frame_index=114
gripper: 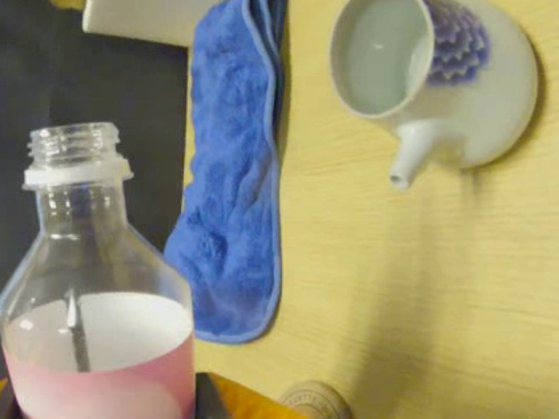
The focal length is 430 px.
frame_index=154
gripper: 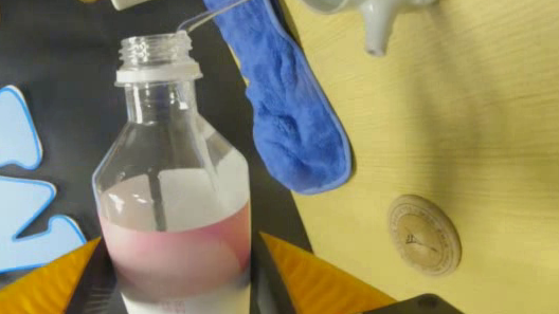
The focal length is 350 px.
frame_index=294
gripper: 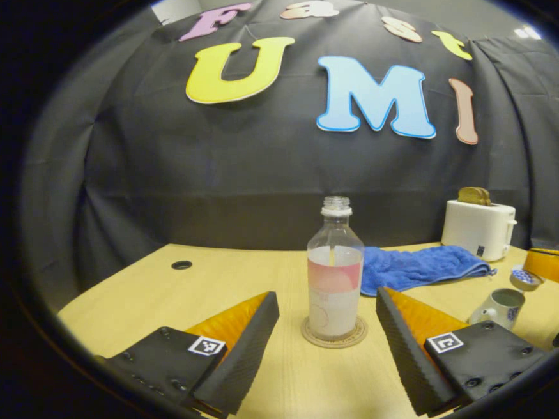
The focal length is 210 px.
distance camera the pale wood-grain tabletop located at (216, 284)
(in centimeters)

~38.5 centimeters.

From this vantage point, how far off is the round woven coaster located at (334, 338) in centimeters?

~20.7 centimeters.

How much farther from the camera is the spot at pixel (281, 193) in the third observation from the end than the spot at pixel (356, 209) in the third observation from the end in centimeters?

~6.9 centimeters.

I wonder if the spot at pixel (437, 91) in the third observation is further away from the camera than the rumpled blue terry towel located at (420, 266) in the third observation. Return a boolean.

True

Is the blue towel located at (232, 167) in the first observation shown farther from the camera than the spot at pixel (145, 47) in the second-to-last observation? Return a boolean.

True

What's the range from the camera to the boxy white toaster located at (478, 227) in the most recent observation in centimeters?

~33.2 centimeters.

